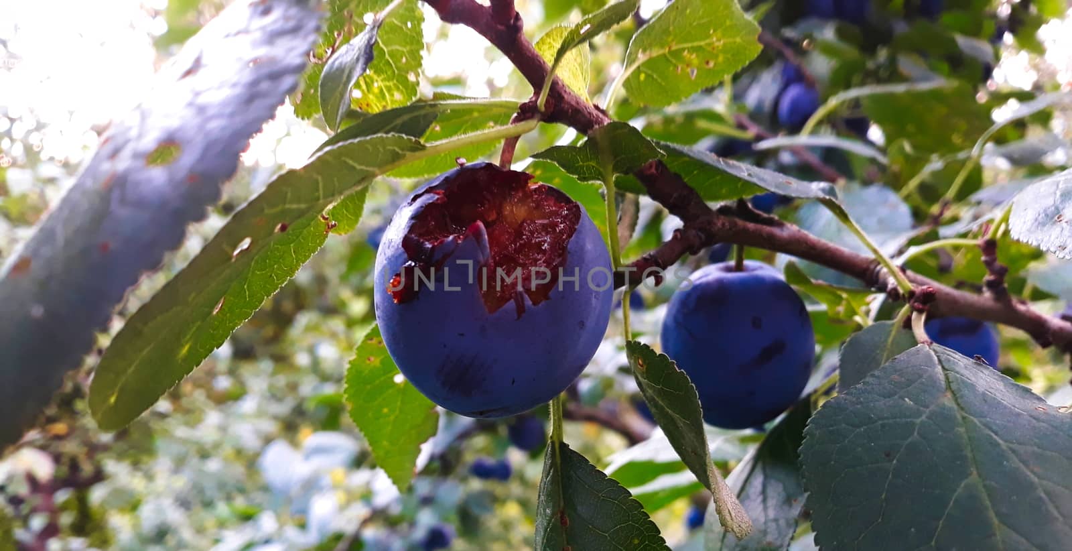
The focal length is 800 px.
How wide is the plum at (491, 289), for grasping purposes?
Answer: 0.032 m
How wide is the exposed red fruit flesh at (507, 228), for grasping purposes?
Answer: 0.025 m
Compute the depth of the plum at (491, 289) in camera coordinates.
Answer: 0.108 m
